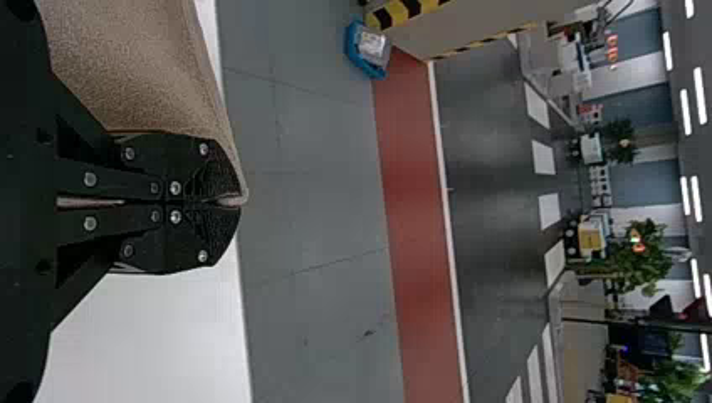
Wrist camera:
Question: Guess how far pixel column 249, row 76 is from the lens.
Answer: Roughly 1470 mm from the viewpoint.

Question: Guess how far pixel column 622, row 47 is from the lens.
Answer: Roughly 6323 mm from the viewpoint.

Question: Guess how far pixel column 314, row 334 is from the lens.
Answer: Roughly 1587 mm from the viewpoint.

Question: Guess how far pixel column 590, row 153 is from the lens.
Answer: Roughly 6613 mm from the viewpoint.

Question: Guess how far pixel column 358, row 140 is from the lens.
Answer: Roughly 2036 mm from the viewpoint.

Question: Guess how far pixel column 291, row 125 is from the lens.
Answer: Roughly 1629 mm from the viewpoint.

